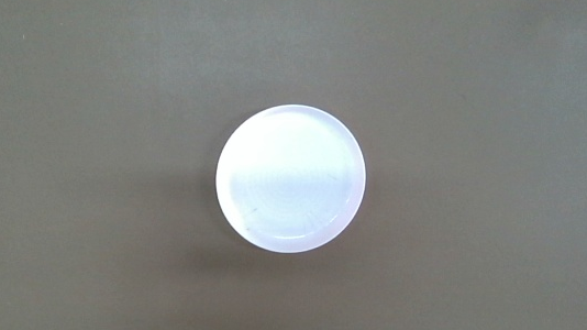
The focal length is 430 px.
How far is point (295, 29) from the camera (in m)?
0.50
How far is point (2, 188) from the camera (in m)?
0.55
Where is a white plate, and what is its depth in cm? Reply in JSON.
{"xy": [291, 175], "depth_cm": 54.2}
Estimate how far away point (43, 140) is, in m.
0.53
